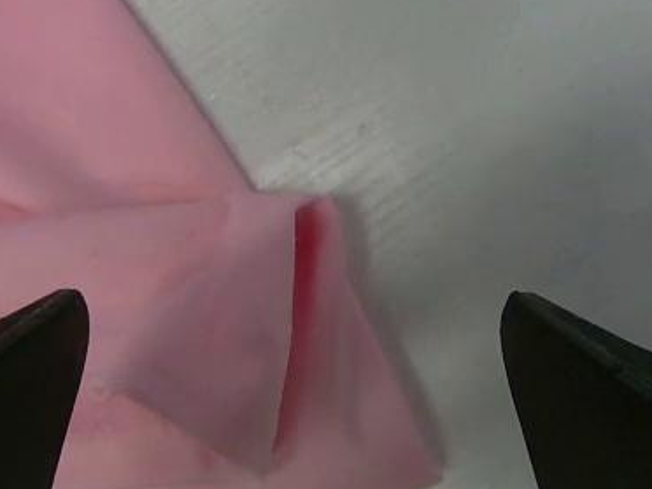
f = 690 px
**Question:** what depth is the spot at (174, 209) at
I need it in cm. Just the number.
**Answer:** 19.7

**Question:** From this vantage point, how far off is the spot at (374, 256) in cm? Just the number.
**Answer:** 20.1

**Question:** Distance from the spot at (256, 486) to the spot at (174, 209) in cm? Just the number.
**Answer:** 8.6

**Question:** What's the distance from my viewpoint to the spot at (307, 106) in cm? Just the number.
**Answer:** 20.1

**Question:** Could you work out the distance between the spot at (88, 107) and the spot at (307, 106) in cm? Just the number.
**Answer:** 6.9

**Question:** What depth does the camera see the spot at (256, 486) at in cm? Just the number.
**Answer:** 20.9

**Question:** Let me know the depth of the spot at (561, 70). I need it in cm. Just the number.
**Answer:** 19.0

